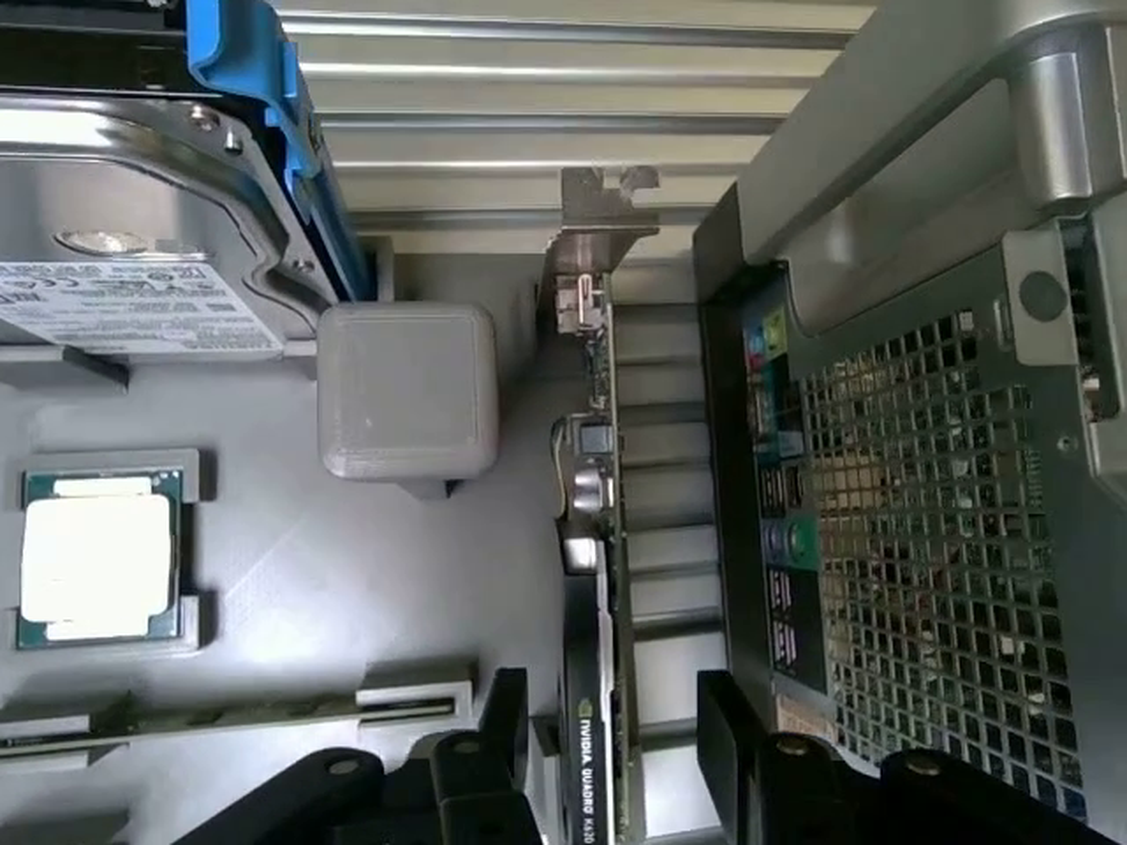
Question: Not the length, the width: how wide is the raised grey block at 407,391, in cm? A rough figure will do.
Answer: That'd be about 3 cm.

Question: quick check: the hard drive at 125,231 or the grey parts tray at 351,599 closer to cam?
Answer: The hard drive is closer.

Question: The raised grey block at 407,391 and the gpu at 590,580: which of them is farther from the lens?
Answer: The gpu is deeper.

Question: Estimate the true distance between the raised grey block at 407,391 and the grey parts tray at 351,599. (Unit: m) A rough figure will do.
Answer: My estimate is 0.15 m.

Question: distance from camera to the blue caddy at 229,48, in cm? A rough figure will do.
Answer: Depth: 10 cm.

